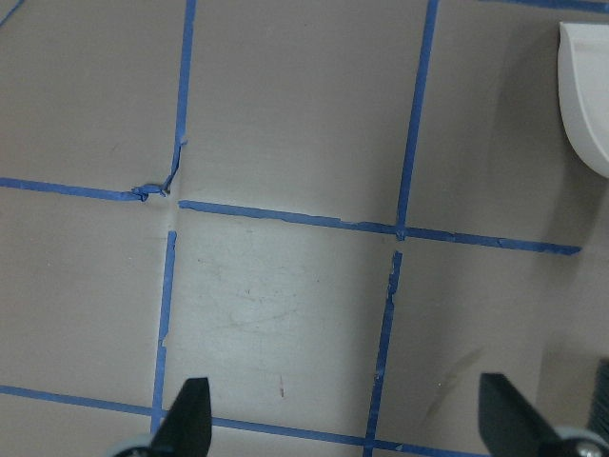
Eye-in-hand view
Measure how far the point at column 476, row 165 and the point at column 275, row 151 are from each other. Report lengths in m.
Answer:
0.205 m
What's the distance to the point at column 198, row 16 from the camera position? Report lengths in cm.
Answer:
44.7 cm
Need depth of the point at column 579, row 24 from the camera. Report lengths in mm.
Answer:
426 mm
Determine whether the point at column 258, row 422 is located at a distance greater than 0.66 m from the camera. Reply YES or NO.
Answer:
NO
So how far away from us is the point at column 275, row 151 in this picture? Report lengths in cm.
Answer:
45.7 cm
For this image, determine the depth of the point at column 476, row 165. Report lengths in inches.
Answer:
17.6 in
